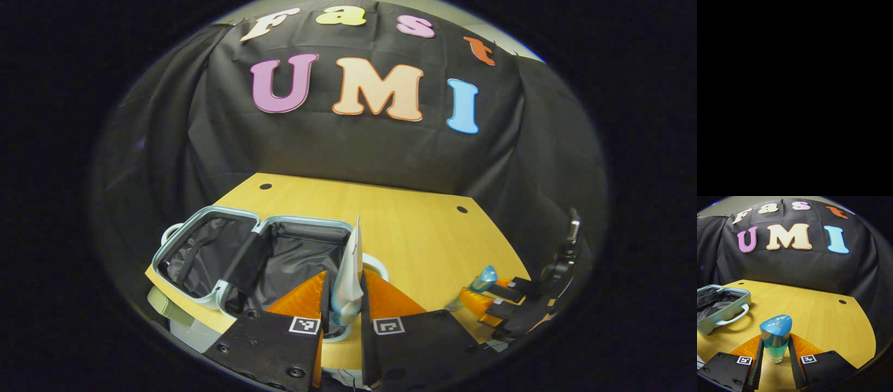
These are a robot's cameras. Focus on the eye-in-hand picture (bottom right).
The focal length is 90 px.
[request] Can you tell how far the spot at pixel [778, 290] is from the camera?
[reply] Around 63.2 centimetres
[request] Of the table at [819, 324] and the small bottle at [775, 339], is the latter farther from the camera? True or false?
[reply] False
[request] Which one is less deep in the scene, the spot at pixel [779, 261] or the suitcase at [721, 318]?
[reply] The suitcase at [721, 318]
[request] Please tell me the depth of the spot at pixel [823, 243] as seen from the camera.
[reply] Around 56.4 centimetres
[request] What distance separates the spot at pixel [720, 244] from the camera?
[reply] Around 62.9 centimetres
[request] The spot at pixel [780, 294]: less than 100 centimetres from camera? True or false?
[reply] True
